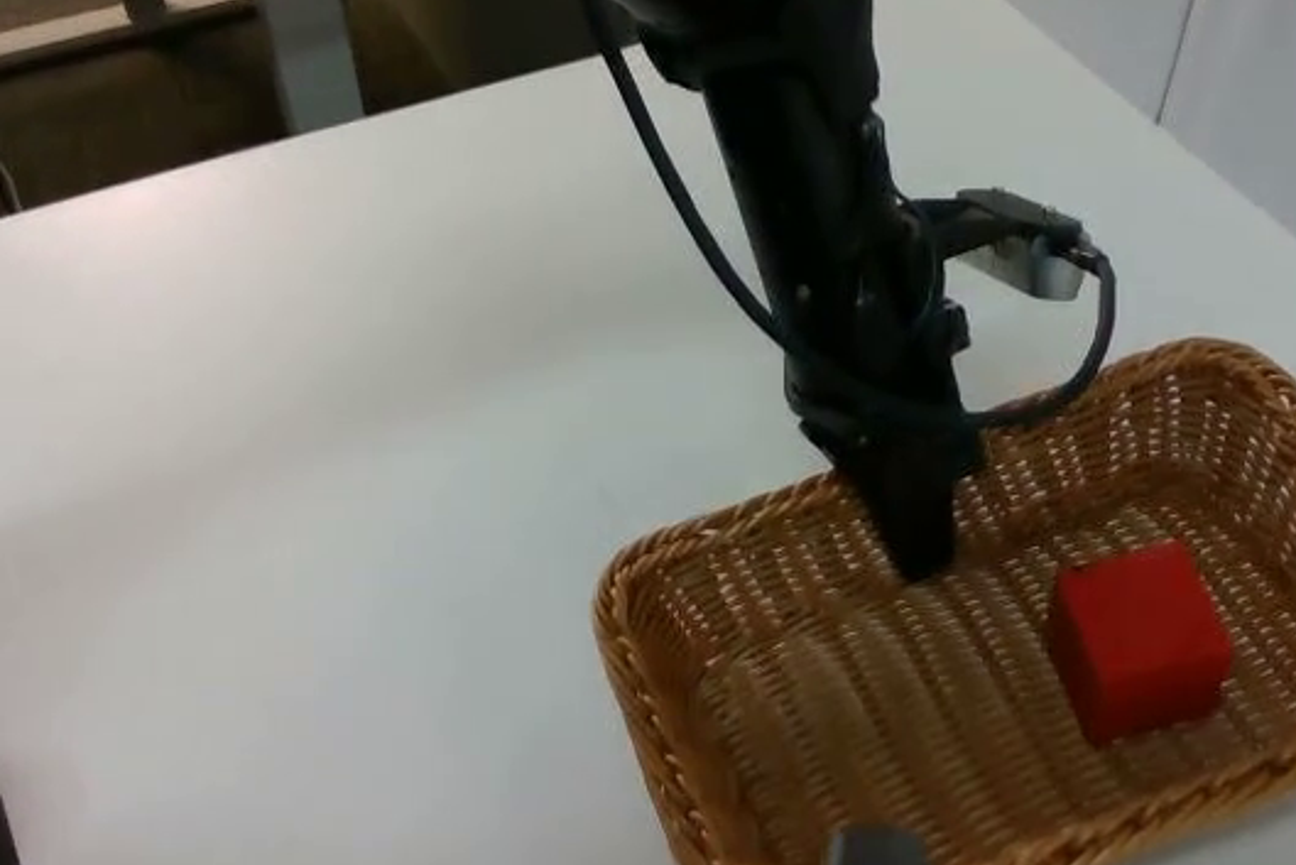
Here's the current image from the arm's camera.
Distance between the red cube located at 1135,633 and the basket located at 809,694 please
In cm, please.
Answer: 13.2
Could a parallel gripper set to 9.2 centimeters close around the red cube located at 1135,633? (Y/N)
Answer: Y
